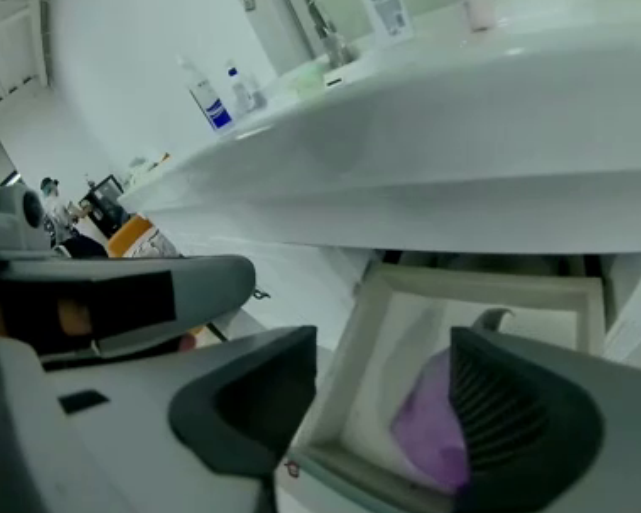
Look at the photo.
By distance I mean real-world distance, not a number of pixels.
(1) How much distance lies between the point at (386,264) and the point at (356,383), point to point? A rough figure will do.
Solution: 145 mm.
(2) Give me the range from the camera to the open white drawer at (474,292). A rough figure will do.
Solution: 243 mm.
(3) Estimate the real-world distance between the point at (445,222) and the open white drawer at (474,292). A rough figure will do.
Solution: 133 mm.
(4) Find the distance between the point at (268,205) and the camera. A rough figure will do.
Solution: 256 mm.
(5) nearer the camera? the point at (225,36) or the point at (386,264)
Solution: The point at (386,264).
(6) Compute the depth of the point at (356,383) in camera coordinates. A rough figure will do.
Solution: 295 mm.
(7) Does the point at (344,149) or the point at (445,222) sit farther from the camera?
Solution: The point at (445,222).
